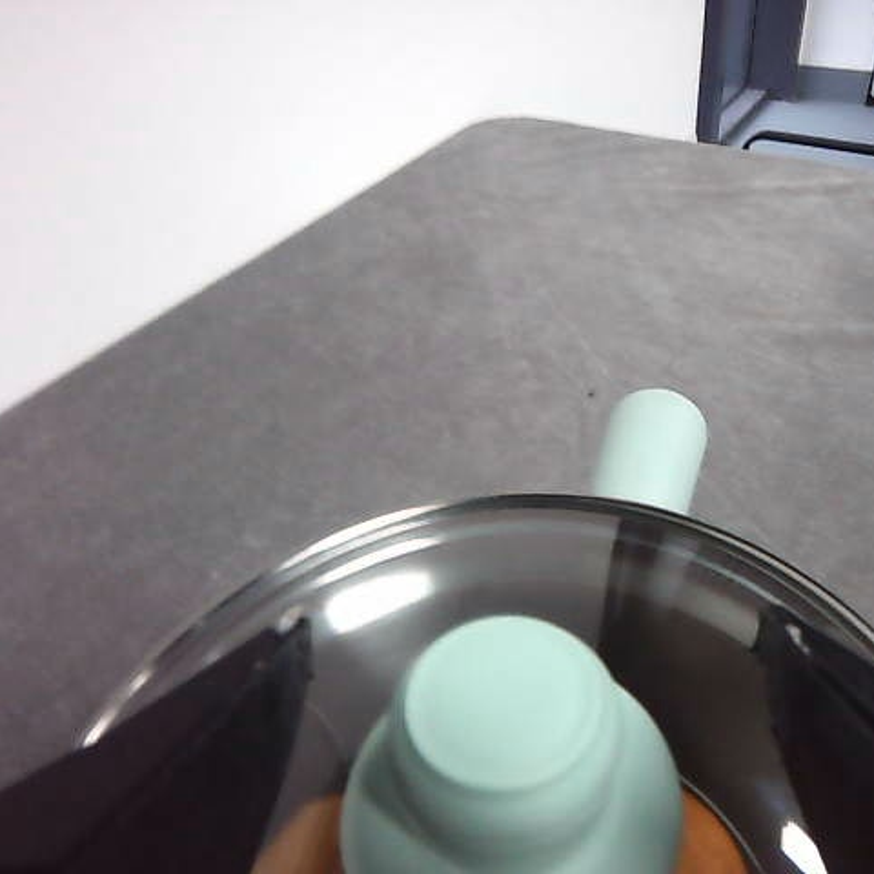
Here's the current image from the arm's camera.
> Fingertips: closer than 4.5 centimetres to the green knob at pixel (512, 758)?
Yes.
